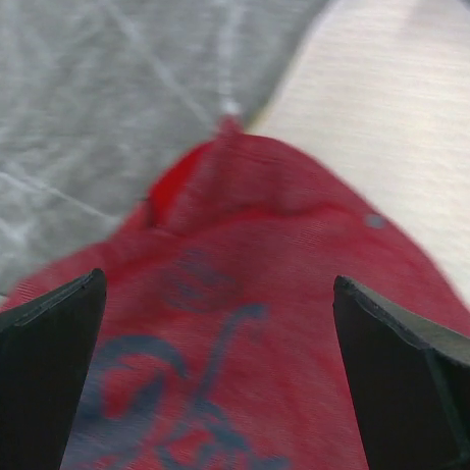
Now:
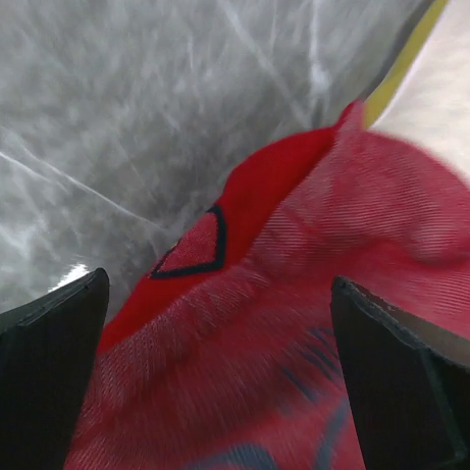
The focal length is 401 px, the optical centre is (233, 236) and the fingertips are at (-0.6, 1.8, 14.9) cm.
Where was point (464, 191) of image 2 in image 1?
[320, 169]
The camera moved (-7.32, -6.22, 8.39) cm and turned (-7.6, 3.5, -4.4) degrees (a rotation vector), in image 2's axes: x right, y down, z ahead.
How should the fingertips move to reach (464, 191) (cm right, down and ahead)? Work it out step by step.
In image 1: (320, 169)
Lens distortion: small
Without the rotation = (320, 169) rotated by (7.6, -3.5, 4.4) degrees = (304, 120)
Parallax in x = 304 - 464 = -160 px
Pixels from centre = 304 - 233 = 71 px
Depth = (focal length * move right - pixels from centre * move ahead) / parallax = (401 * (-7.32) - 71 * 8.39) / (-160) = (-2935.32 - 595.69) / (-160) = -3531.01 / (-160) = 22.1 cm
Right of the camera ≈ 12.9 cm
Down from the camera ≈ -2.5 cm
From the fingertips = (right, down, depth) - fingertips = (12.9, -2.5, 22.1) - (-0.6, 1.8, 14.9) = (13.5, -4.3, 7.2) cm
Is that point where the fingertips would close? no
